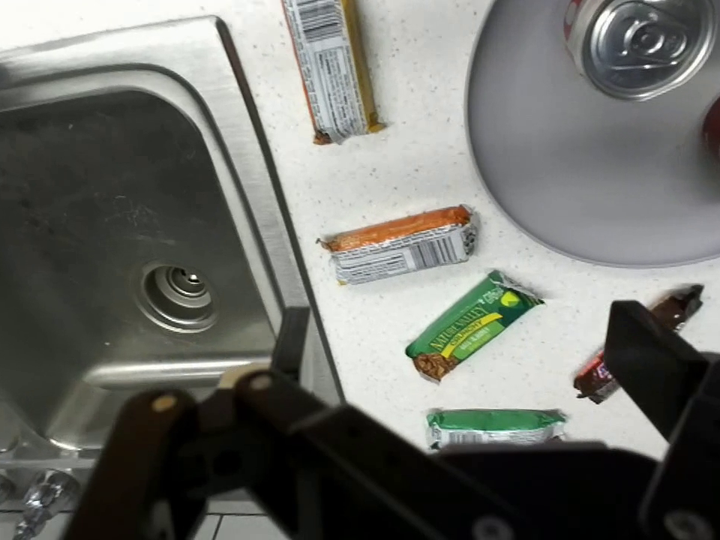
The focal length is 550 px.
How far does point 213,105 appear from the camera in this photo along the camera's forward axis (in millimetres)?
392

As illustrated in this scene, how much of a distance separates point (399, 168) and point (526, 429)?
0.956 ft

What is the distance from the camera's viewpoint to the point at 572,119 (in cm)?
36.0

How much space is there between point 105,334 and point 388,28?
43.4 cm

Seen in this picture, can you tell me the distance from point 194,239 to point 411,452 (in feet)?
1.374

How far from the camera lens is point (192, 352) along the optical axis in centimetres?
57.9

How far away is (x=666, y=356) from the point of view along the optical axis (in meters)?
0.131

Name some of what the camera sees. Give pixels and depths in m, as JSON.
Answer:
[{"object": "green-and-silver bar", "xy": [494, 427], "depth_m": 0.534}, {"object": "yellow-edged bar", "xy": [331, 71], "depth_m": 0.345}, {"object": "orange-and-silver bar", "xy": [400, 246], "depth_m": 0.408}, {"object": "brown bar", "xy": [678, 307], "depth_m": 0.425}, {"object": "green granola bar", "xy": [472, 326], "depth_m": 0.459}]

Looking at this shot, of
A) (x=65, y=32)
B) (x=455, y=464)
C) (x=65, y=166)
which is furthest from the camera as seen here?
(x=65, y=166)

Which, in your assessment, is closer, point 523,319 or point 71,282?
point 523,319

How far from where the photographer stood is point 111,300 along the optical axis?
55.1cm

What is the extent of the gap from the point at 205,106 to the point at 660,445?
1.653 feet

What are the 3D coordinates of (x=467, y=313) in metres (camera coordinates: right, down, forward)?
(0.088, 0.036, 0.453)

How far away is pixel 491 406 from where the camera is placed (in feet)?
1.724

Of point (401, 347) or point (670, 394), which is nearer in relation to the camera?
point (670, 394)

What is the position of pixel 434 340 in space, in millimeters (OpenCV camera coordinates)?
(64, 61, 476)

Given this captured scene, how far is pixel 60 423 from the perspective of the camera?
637 millimetres

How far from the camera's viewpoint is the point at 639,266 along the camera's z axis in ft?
1.331
